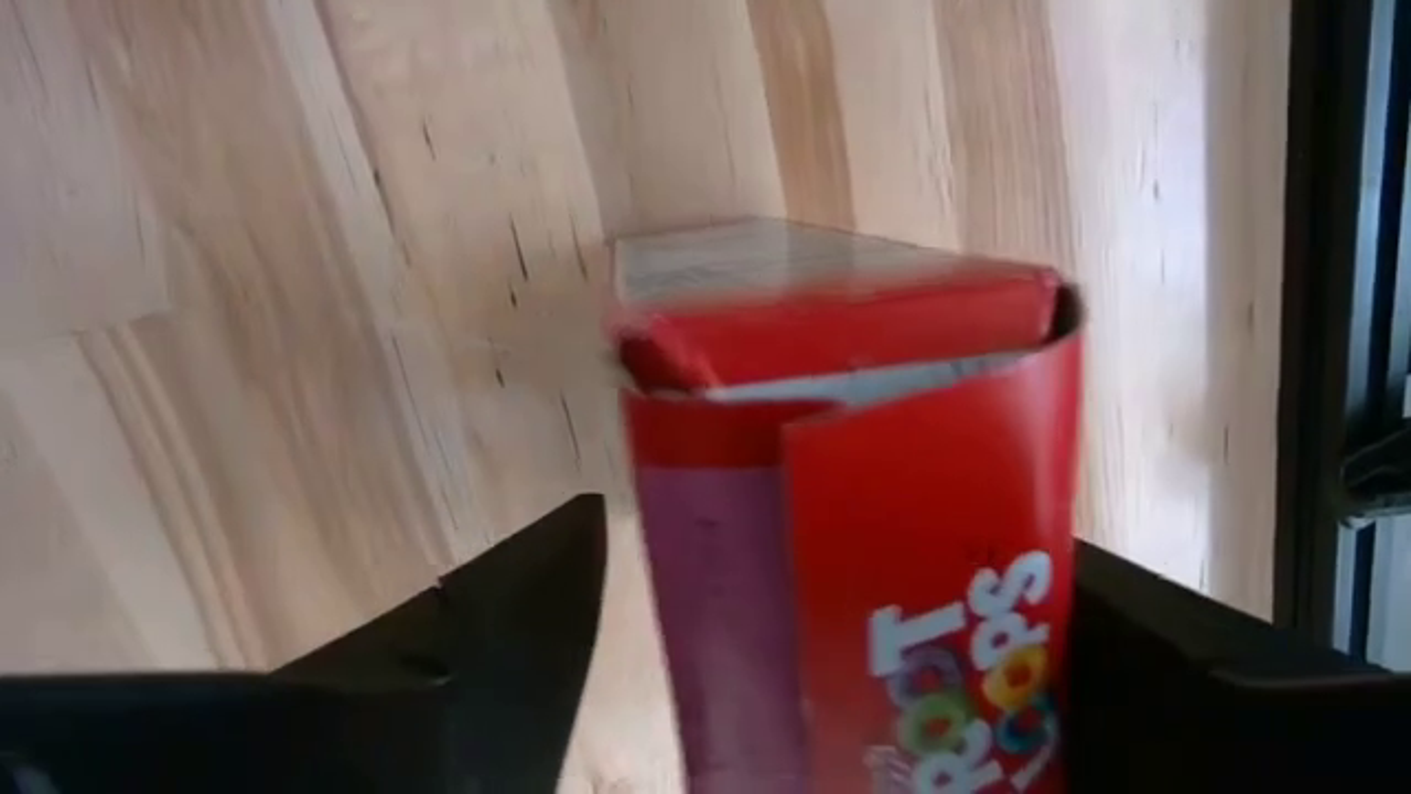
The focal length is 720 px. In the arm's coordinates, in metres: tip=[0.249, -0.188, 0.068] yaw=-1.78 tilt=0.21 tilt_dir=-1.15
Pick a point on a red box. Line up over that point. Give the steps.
Red box: at (885, 576)
Where the gripper would land: (789, 519)
Offset right in the picture ≈ -0.004 m
Offset up in the picture ≈ 0.013 m (measured in the arm's xy plane; from this camera angle, the point appears below the landing spot)
Picture right, in the arm's axes = (cos(yaw), sin(yaw)) = (cos(-1.78), sin(-1.78)) = (-0.208, -0.978)
Picture up, in the arm's axes = (-sin(yaw), cos(yaw)) = (0.978, -0.208)
Move = offset right × picture right + offset up × picture up = -0.004 × (-0.208, -0.978) + 0.013 × (0.978, -0.208) = (0.014, 0.001) m
Target = tip + move = (0.249, -0.188) + (0.014, 0.001) = (0.263, -0.187) m
Distance to move = √(0.014² + 0.001²) = 0.014 m
Already lined up (within 0.02 m)? 0.014 < 0.02, so yes
